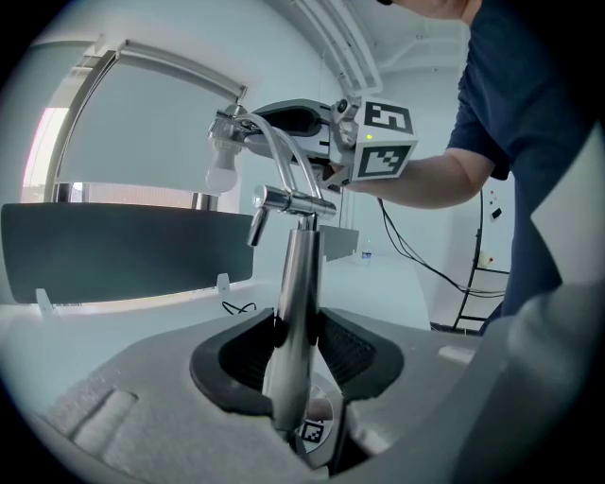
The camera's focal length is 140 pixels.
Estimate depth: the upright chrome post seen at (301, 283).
9.7 cm
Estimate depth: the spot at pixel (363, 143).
11.7 cm
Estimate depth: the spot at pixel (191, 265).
34.2 cm
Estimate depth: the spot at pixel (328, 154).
14.7 cm
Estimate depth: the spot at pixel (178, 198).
59.7 cm
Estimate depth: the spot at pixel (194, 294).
36.6 cm
